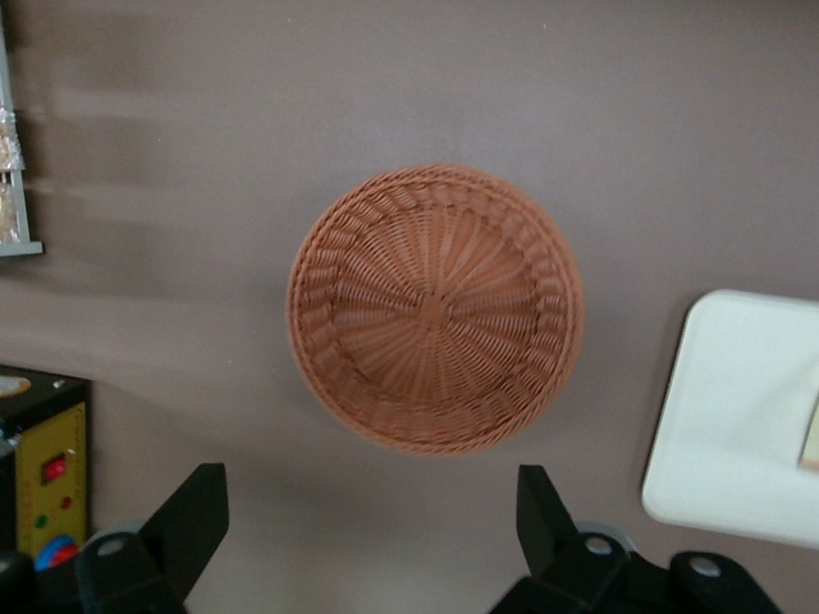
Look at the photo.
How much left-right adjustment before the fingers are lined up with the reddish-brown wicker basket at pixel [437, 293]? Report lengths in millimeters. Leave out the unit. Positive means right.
40
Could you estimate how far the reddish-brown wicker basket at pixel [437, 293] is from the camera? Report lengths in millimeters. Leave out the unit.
534
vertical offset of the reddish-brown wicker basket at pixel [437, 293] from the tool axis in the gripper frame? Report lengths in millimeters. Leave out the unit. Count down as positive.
-12
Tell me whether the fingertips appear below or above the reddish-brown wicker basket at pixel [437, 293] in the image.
below
